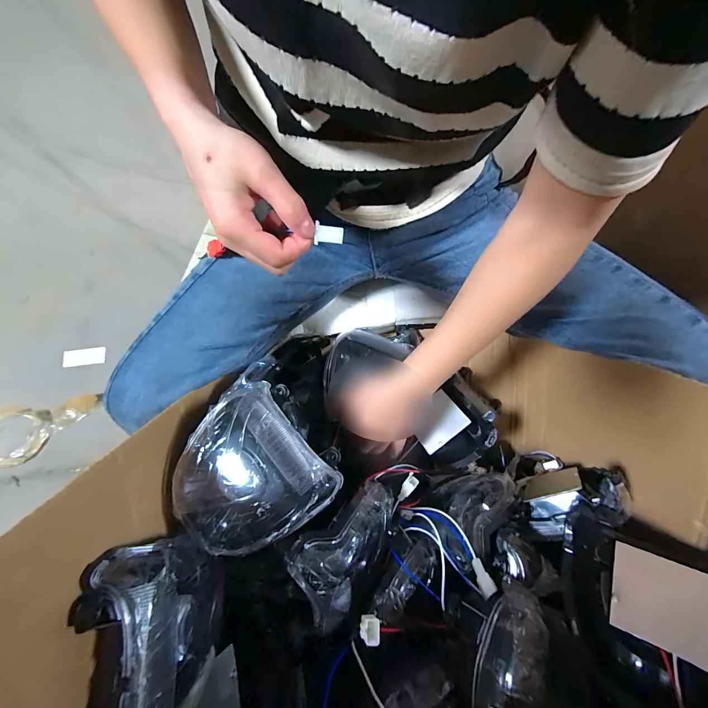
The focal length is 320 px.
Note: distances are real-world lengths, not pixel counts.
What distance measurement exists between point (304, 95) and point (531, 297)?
0.221m

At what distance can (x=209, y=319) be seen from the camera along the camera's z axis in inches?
14.39

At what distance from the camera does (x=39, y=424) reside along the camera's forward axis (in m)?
0.714

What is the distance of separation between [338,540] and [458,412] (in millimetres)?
242

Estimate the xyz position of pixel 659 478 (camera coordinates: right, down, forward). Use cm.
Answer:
(31.0, 12.6, 32.4)

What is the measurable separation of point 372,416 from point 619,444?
11.18 inches

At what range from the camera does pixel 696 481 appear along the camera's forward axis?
0.943 ft

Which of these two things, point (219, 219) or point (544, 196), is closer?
point (219, 219)

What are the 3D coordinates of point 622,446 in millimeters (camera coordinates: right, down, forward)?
(304, 105, 362)

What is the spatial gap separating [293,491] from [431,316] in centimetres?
33.3

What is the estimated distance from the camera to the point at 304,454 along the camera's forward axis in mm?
273

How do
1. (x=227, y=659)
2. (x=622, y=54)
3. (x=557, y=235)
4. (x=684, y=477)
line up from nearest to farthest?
(x=622, y=54) < (x=557, y=235) < (x=227, y=659) < (x=684, y=477)

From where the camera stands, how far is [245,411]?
278 millimetres

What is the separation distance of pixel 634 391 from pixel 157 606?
18.39 inches

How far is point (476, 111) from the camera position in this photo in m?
0.213

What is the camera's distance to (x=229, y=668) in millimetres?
265

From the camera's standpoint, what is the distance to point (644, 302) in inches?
12.73

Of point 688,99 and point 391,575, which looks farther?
point 391,575

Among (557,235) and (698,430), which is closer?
(557,235)

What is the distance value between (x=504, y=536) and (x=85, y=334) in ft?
3.217

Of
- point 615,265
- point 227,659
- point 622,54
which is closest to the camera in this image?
point 622,54

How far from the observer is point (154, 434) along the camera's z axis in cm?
28.7

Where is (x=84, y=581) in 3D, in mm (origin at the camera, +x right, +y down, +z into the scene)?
(-176, 148, 208)
